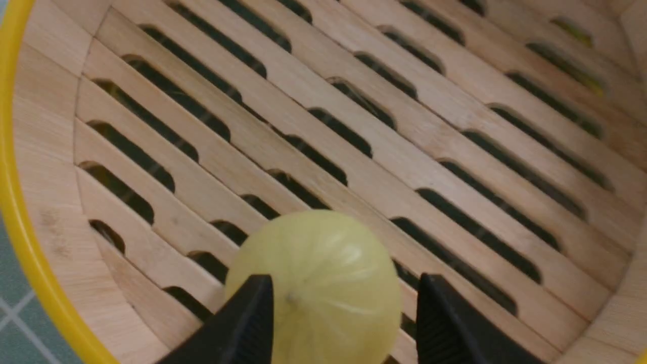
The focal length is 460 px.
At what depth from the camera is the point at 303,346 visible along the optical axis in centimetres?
13.5

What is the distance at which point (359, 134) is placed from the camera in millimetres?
180

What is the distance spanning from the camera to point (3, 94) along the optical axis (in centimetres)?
15.3

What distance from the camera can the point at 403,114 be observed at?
0.18 m

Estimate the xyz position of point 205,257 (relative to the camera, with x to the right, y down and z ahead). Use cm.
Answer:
(-4.5, 2.6, 17.0)

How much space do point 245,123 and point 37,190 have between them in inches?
2.97

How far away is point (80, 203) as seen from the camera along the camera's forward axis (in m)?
0.17

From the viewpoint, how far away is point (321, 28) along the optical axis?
0.630ft

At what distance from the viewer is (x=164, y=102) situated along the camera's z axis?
183mm

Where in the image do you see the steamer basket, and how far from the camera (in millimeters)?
[45,167], 163 millimeters

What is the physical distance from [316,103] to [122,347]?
0.11m

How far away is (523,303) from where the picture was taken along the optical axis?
0.16 m

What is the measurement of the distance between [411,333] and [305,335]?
43 millimetres

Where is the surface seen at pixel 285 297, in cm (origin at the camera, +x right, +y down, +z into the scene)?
(-1.2, 3.3, 13.6)

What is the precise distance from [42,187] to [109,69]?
56 millimetres

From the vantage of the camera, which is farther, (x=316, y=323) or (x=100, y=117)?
(x=100, y=117)

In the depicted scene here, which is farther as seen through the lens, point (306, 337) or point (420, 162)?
point (420, 162)

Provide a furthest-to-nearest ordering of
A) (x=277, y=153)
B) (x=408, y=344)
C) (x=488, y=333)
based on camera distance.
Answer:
(x=277, y=153)
(x=408, y=344)
(x=488, y=333)
